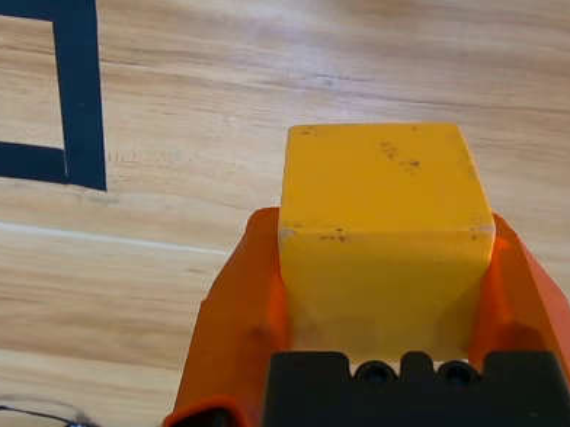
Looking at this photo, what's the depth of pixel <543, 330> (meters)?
~0.100 m
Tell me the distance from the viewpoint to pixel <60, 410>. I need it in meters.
~0.390 m
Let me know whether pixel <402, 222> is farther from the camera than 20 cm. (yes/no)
no
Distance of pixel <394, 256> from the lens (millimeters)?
~119 mm
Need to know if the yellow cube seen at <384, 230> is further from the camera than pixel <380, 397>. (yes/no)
yes
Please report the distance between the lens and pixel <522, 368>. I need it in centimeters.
~8.1 cm
